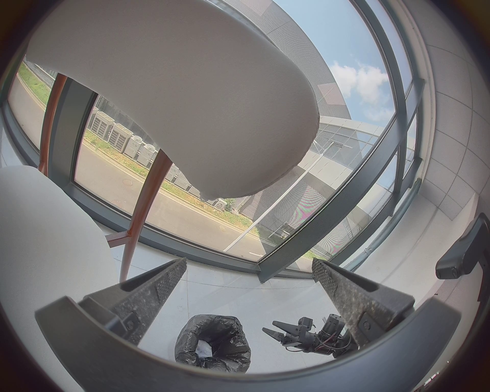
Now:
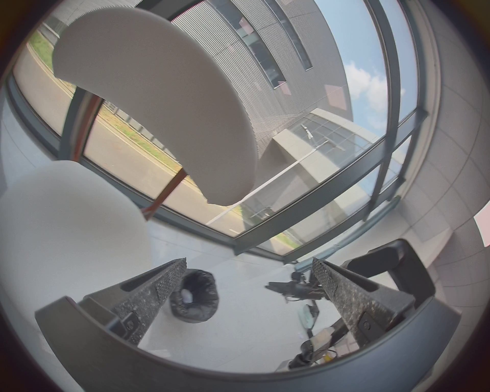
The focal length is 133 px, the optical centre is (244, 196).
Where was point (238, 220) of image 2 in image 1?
[257, 242]
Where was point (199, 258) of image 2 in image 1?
[219, 292]
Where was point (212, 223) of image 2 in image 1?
[230, 249]
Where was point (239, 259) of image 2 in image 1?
[265, 287]
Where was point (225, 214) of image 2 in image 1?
[243, 237]
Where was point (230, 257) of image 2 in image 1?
[255, 286]
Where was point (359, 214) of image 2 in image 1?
[384, 211]
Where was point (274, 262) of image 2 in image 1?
[304, 282]
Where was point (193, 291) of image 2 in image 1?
[212, 343]
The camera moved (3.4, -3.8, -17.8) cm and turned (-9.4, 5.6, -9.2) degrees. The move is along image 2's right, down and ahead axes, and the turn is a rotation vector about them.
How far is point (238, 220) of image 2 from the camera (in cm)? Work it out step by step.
In image 1: (257, 242)
Lens distortion: small
With the camera's turn undone = (257, 242) rotated by (9.4, -5.6, 9.2) degrees = (238, 219)
Shift in y = 219 - 220 = -1 px, too small to triangulate
Estimated depth ≈ 119.0 cm
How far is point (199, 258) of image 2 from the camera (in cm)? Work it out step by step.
In image 1: (219, 292)
Lens distortion: too large to triangulate
Estimated depth ≈ 90.7 cm
